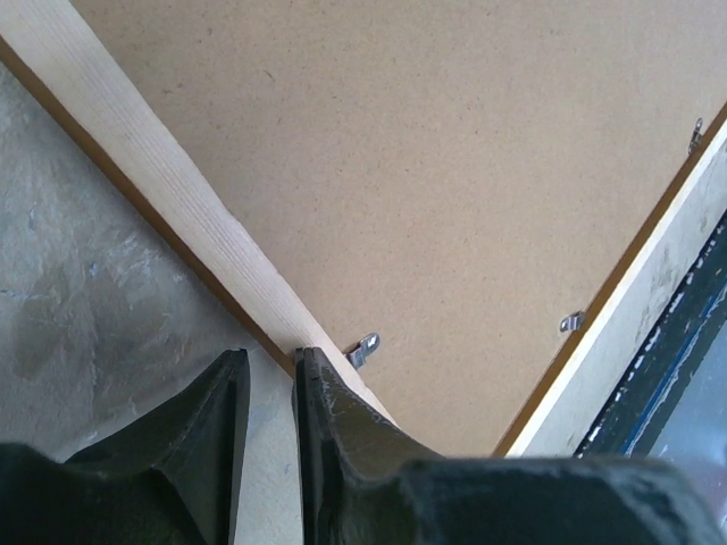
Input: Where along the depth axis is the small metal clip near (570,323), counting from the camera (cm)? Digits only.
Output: 27.0
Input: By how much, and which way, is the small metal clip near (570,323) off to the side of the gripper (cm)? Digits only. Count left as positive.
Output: -15.9
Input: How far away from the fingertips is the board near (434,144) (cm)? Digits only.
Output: 9.8
